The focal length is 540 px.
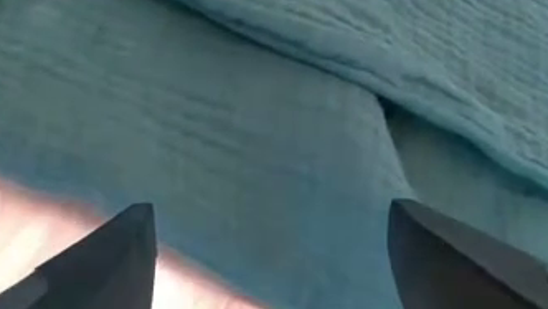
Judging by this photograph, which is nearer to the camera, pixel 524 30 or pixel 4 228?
pixel 4 228

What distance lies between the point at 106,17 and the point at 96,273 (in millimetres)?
92

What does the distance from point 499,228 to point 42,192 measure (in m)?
0.143

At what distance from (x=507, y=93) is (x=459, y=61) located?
2.3 cm

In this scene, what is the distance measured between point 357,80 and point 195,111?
0.159 ft

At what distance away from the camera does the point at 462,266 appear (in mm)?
82

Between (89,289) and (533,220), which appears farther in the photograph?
(533,220)

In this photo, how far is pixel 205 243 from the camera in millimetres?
139

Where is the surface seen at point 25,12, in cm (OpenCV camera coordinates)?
(-6.4, -3.7, 13.3)

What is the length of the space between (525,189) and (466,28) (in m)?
0.059

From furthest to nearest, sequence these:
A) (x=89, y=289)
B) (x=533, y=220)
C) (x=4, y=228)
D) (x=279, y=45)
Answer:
1. (x=533, y=220)
2. (x=279, y=45)
3. (x=4, y=228)
4. (x=89, y=289)

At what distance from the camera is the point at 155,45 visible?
0.479ft

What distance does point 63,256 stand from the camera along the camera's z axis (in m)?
0.075

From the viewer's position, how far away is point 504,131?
0.601 feet

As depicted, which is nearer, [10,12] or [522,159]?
[10,12]

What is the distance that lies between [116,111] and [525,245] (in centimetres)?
14.0

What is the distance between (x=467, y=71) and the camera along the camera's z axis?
0.189 meters

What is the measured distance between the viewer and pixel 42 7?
0.135 m

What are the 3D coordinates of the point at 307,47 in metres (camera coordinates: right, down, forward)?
(0.009, -0.031, 0.155)

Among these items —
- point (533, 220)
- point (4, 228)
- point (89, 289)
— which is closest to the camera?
point (89, 289)

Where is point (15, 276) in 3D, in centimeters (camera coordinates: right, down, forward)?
(-6.0, 2.9, 12.0)

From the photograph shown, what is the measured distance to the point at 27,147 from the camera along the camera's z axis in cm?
12.4

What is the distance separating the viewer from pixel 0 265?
119 mm
